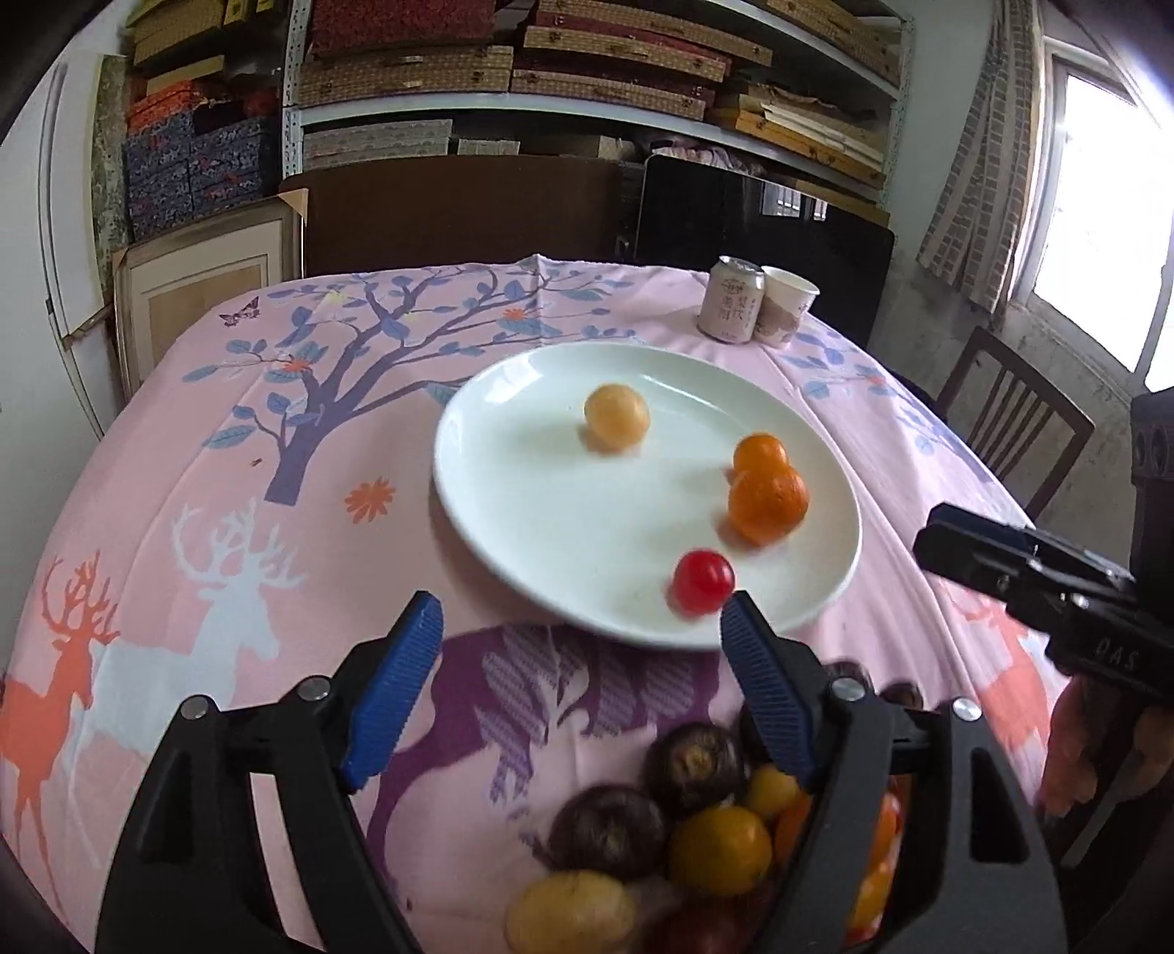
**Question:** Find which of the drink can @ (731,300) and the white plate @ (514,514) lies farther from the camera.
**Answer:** drink can

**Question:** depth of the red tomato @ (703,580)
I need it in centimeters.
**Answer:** 19.5

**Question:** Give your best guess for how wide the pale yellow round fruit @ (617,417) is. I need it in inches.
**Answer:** 1.7

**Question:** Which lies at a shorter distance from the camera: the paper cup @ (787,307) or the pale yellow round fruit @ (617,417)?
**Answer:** pale yellow round fruit

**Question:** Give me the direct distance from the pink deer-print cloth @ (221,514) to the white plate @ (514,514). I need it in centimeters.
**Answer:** 18.5

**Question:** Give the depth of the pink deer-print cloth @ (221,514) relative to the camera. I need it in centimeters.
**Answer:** 20.9

